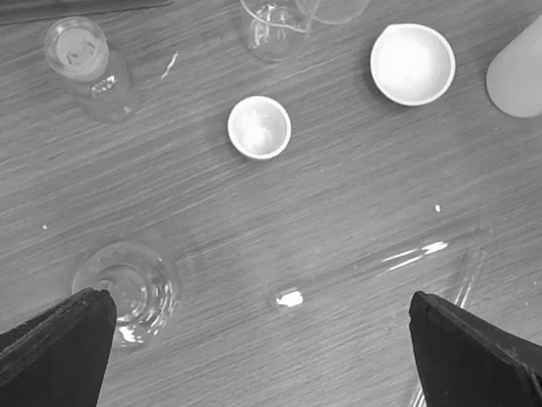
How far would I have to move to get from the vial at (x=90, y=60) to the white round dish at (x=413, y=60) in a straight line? 24.1 cm
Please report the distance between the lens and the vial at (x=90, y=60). 32.7 cm
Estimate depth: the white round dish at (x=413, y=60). 41.1 cm
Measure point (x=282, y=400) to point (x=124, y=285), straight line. 15.0 cm
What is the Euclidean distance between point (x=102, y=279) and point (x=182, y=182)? 10.6 cm
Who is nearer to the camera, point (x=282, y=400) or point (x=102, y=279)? point (x=102, y=279)
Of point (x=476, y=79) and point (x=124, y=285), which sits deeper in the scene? point (x=476, y=79)
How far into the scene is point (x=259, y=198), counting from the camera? 40.4 cm
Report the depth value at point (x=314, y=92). 41.8 cm
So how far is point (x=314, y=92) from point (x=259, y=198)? 9.6 cm
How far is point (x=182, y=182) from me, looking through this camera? 40.4 cm
